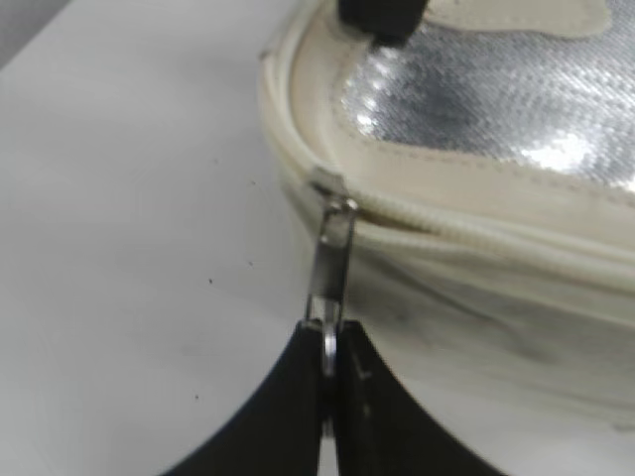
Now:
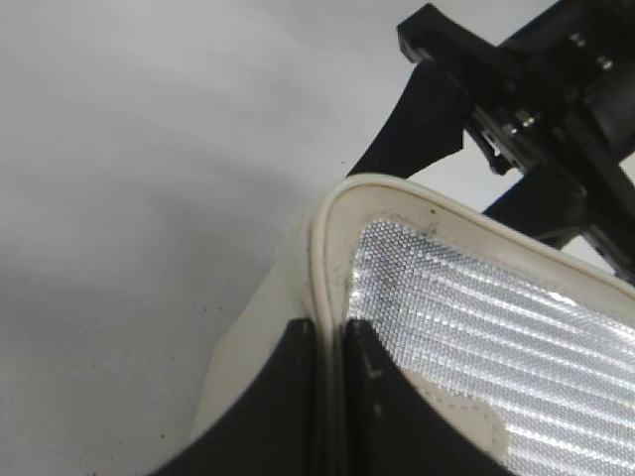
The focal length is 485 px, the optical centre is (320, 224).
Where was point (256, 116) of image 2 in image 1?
out of view
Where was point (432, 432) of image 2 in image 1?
on the gripper
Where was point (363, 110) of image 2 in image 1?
out of view
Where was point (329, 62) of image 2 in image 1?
out of view
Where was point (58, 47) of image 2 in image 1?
out of view
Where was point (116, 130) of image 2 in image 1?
out of view
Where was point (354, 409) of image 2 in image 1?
on the gripper
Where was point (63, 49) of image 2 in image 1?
out of view
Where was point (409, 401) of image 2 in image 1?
on the gripper
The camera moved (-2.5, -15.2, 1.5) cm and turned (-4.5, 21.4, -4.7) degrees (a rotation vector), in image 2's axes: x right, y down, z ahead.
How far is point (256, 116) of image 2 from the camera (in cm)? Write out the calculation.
Match in image 1: out of view, so can't triangulate
Depth ≈ 28.7 cm
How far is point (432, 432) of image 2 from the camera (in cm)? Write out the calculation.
Match in image 1: it moves with the camera, so can't triangulate
Depth ≈ 7.3 cm
